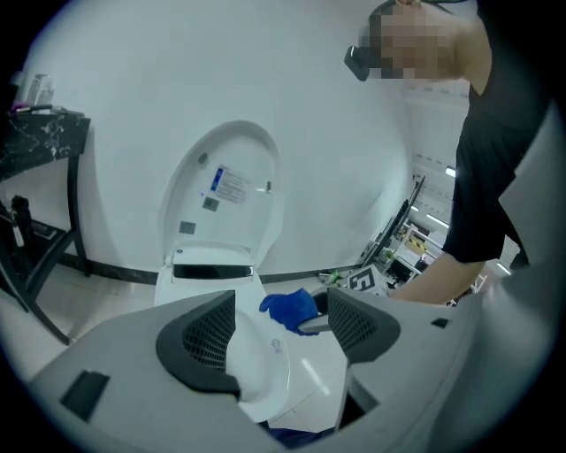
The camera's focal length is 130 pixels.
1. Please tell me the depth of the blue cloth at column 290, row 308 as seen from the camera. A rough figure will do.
~26 cm.
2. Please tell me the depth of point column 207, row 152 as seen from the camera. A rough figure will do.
~35 cm.
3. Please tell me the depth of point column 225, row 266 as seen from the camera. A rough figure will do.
~45 cm.
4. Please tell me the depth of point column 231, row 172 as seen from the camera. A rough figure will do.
~42 cm.
